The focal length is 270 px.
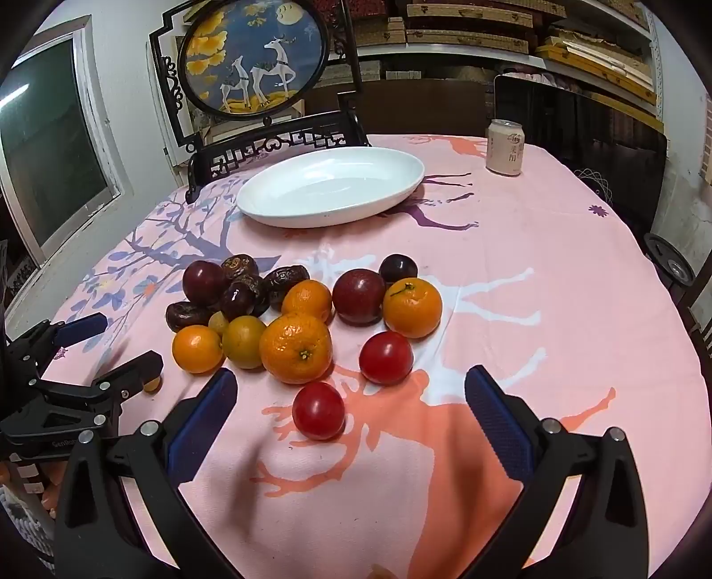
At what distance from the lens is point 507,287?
203 millimetres

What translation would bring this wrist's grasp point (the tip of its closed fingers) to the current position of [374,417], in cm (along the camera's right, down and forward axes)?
(1.2, 3.7, 1.8)

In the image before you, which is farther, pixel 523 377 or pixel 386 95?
pixel 386 95

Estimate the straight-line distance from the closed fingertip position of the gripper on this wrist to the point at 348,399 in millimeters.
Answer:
42

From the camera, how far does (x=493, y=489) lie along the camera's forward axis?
102 mm

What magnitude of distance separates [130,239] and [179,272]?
0.27 metres

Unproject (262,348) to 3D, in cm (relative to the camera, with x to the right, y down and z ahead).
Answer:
(-5.3, 3.4, 15.5)

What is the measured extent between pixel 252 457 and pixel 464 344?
6.06 inches

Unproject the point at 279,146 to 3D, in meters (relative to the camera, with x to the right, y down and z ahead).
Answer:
(-0.154, -0.306, 0.510)

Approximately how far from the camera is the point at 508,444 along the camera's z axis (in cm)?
6.7

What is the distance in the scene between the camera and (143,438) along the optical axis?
5.5 cm

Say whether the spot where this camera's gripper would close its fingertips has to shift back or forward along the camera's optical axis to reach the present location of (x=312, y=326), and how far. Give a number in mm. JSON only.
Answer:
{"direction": "forward", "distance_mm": 29}

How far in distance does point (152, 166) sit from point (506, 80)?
1684mm

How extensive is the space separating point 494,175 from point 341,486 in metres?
0.45

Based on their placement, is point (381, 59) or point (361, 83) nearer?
point (361, 83)

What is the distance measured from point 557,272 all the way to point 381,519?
244 mm

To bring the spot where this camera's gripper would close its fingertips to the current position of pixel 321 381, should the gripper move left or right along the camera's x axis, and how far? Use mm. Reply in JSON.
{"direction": "left", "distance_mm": 21}

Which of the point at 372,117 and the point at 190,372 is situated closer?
the point at 190,372

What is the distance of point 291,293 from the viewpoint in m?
0.19

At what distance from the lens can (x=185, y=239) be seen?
13.66 inches

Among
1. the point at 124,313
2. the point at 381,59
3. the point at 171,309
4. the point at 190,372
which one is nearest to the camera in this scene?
the point at 190,372

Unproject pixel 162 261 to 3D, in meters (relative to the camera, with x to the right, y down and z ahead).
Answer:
(-0.265, -0.041, 0.314)

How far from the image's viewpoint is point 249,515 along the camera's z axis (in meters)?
0.11

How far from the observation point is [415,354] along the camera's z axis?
174 mm

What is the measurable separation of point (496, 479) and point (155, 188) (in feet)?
5.32

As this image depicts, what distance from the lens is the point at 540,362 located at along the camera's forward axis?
0.493 feet

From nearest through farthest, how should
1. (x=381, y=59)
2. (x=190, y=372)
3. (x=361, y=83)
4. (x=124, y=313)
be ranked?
(x=190, y=372) < (x=124, y=313) < (x=361, y=83) < (x=381, y=59)
